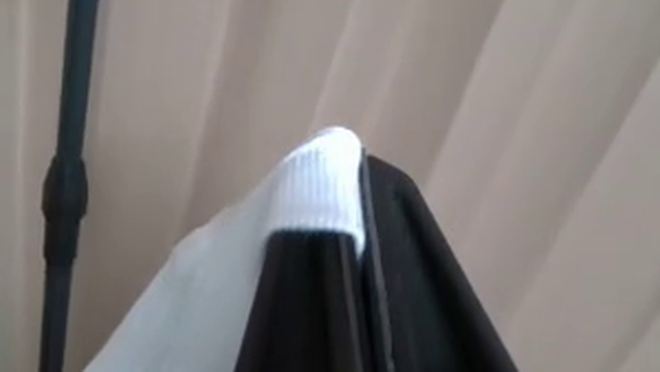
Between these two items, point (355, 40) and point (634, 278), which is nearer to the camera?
point (355, 40)

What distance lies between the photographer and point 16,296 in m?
1.018

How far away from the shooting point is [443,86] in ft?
2.614

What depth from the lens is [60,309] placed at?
1.975 ft

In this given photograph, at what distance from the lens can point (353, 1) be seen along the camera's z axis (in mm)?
738

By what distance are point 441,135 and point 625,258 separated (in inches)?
12.48

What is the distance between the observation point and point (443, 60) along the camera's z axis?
2.562ft

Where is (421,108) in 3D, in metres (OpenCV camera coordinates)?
(0.102, -0.086, 0.816)

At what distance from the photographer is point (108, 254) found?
2.977ft

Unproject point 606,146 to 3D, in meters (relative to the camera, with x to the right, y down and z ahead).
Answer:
(0.316, -0.045, 0.839)

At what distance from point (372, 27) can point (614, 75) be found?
267 mm

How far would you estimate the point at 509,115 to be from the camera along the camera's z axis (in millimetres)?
816

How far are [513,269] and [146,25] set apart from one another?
554mm

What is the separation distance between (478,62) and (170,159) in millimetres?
378

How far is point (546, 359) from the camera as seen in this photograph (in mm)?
1053

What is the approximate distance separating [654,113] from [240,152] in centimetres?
47.0

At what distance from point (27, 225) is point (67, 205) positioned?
0.461m

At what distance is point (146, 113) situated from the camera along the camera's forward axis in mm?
810

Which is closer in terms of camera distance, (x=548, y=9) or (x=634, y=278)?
(x=548, y=9)

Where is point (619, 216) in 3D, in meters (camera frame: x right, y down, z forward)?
(0.355, 0.039, 0.898)
